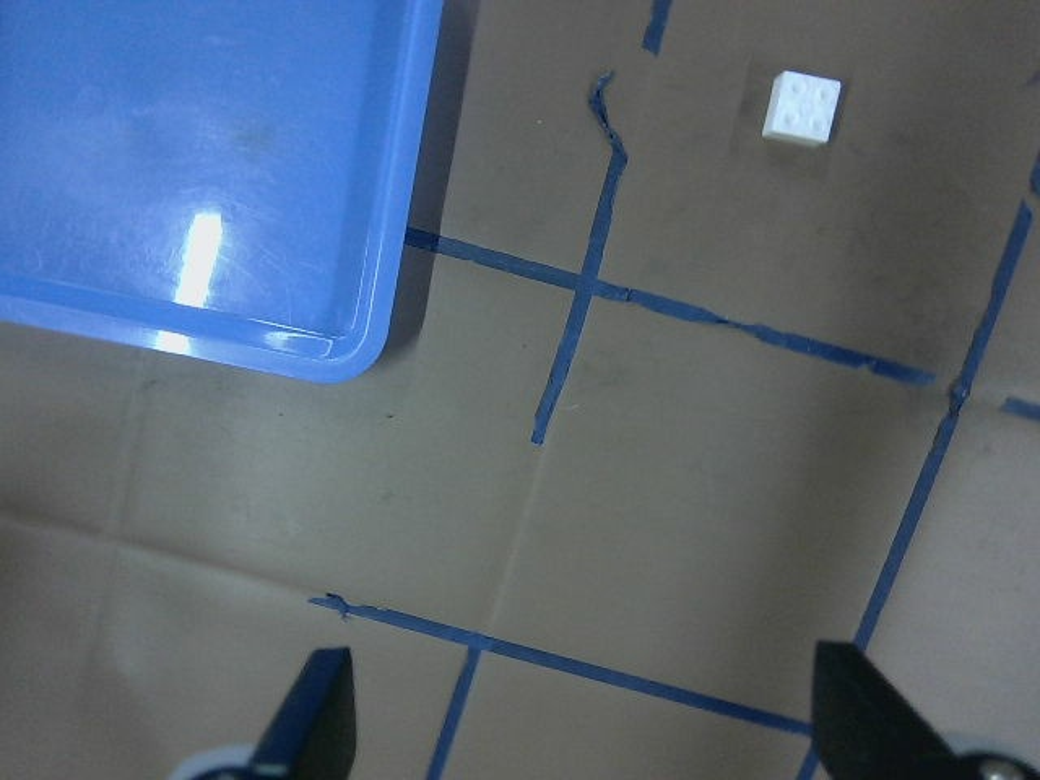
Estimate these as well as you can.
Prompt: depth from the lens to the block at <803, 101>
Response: I'd estimate 0.407 m.

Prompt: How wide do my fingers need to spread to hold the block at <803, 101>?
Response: About 0.035 m.

